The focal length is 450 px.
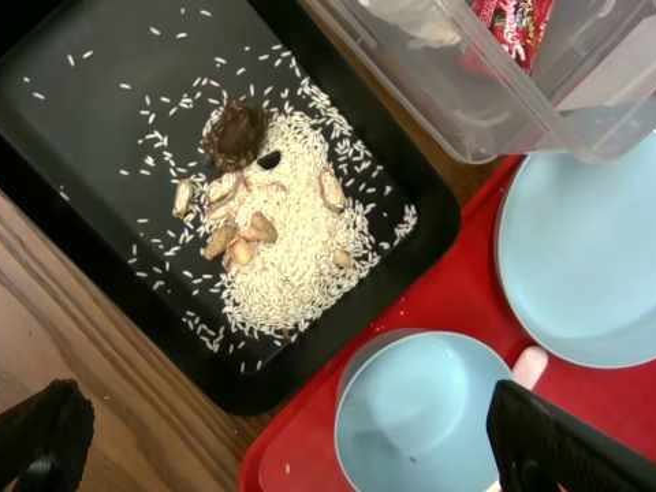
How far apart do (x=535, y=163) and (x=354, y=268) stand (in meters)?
0.14

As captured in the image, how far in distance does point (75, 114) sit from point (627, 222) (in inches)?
15.00

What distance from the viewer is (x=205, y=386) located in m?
0.26

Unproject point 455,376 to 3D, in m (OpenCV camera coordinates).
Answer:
(0.090, 0.093, 0.323)

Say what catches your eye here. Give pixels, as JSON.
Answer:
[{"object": "clear tub", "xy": [618, 82]}]

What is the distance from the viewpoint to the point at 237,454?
11.98 inches

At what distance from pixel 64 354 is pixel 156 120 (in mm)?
161

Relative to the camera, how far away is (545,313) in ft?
1.08

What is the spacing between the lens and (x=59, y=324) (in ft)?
0.88

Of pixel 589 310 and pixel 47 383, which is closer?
pixel 47 383

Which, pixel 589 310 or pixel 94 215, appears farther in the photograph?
pixel 589 310

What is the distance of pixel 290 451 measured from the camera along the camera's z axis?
307 mm

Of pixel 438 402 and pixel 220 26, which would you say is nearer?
pixel 220 26

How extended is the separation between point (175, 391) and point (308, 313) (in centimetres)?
10.4

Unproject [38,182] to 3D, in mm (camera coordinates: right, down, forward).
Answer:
(-175, -38, 252)

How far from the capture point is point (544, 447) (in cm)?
7.8

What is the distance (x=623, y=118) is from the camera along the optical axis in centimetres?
22.6

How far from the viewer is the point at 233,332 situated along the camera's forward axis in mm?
289
